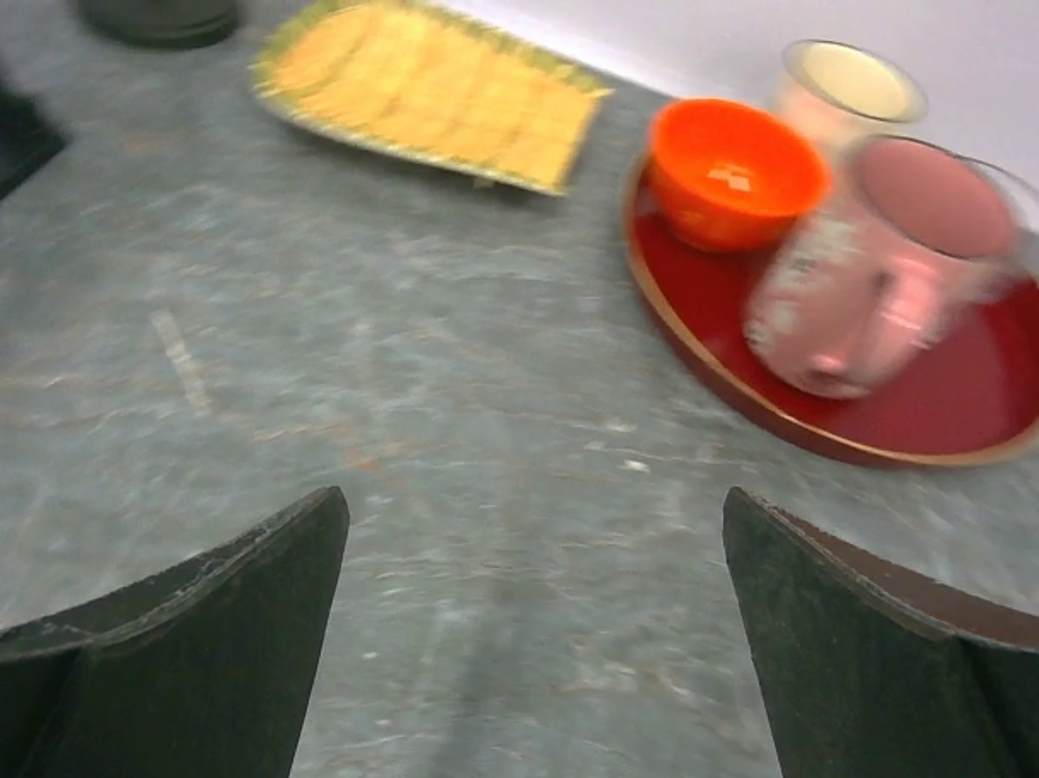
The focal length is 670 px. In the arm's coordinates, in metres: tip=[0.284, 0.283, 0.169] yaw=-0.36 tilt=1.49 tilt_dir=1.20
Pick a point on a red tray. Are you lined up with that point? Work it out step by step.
Red tray: at (976, 400)
Where the gripper would land if it went straight down: (477, 679)
Offset right in the image ≈ 0.302 m
Offset up in the image ≈ 0.175 m
Image right, in the arm's axes = (cos(yaw), sin(yaw)) = (cos(-0.36), sin(-0.36)) = (0.936, -0.352)
Image up, in the arm's axes = (-sin(yaw), cos(yaw)) = (0.352, 0.936)
Move = offset right · image right + offset up · image up = 0.302 · (0.936, -0.352) + 0.175 · (0.352, 0.936) = (0.344, 0.057) m
New position = tip + move = (0.284, 0.283) + (0.344, 0.057) = (0.628, 0.340) m
Distance to move = √(0.344² + 0.057²) = 0.349 m
Lined up (within 0.02 m)? 0.349 ≥ 0.02, so no
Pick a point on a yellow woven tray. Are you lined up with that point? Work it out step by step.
Yellow woven tray: at (415, 81)
Where the gripper would land if it went straight down: (477, 679)
Offset right in the image ≈ -0.067 m
Offset up in the image ≈ 0.396 m
Image right, in the arm's axes = (cos(yaw), sin(yaw)) = (cos(-0.36), sin(-0.36)) = (0.936, -0.352)
Image up, in the arm's axes = (-sin(yaw), cos(yaw)) = (0.352, 0.936)
Move = offset right · image right + offset up · image up = -0.067 · (0.936, -0.352) + 0.396 · (0.352, 0.936) = (0.077, 0.394) m
New position = tip + move = (0.284, 0.283) + (0.077, 0.394) = (0.361, 0.677) m
Distance to move = √(0.077² + 0.394²) = 0.401 m
Lined up (within 0.02 m)? 0.401 ≥ 0.02, so no
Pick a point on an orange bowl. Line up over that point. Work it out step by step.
Orange bowl: at (734, 178)
Where the gripper would land if it went straight down: (477, 679)
Offset right in the image ≈ 0.149 m
Offset up in the image ≈ 0.308 m
Image right, in the arm's axes = (cos(yaw), sin(yaw)) = (cos(-0.36), sin(-0.36)) = (0.936, -0.352)
Image up, in the arm's axes = (-sin(yaw), cos(yaw)) = (0.352, 0.936)
Move = offset right · image right + offset up · image up = 0.149 · (0.936, -0.352) + 0.308 · (0.352, 0.936) = (0.248, 0.236) m
New position = tip + move = (0.284, 0.283) + (0.248, 0.236) = (0.532, 0.519) m
Distance to move = √(0.248² + 0.236²) = 0.342 m
Already lined up (within 0.02 m)? 0.342 ≥ 0.02, so no
